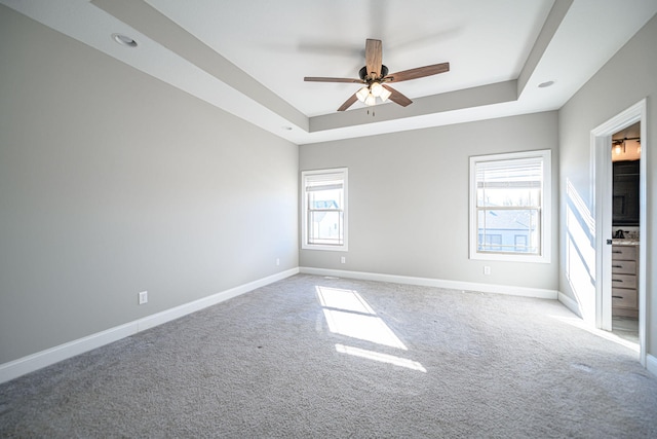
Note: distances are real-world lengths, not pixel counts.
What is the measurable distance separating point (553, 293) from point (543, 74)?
2.97 metres

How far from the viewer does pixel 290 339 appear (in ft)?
8.55

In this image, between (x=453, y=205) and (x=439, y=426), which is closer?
(x=439, y=426)

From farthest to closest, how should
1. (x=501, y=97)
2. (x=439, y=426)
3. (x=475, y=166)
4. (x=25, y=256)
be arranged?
(x=475, y=166)
(x=501, y=97)
(x=25, y=256)
(x=439, y=426)

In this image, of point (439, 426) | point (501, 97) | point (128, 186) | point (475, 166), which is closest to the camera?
point (439, 426)

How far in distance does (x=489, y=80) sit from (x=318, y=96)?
2.33 meters

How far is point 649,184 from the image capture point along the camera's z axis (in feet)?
6.78

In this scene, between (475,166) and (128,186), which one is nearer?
(128,186)

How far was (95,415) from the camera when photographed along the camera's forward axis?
161 cm

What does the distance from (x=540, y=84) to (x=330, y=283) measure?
4018 mm

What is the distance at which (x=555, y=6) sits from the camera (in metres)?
2.20

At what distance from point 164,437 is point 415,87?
4318 millimetres

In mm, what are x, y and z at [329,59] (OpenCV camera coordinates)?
(6, -1848, 3049)

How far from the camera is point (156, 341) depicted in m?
2.56

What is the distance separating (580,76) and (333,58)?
2.72m

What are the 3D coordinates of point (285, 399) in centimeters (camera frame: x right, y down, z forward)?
(-28, 119, 175)

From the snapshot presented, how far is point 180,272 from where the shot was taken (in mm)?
3225

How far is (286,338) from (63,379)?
169cm

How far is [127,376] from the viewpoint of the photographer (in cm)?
200

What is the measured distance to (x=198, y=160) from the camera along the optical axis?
3441 millimetres

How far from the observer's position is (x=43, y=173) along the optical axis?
83.7 inches

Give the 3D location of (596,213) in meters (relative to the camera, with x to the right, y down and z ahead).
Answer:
(2.85, -0.07, 2.81)

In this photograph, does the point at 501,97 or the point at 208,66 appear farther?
the point at 501,97
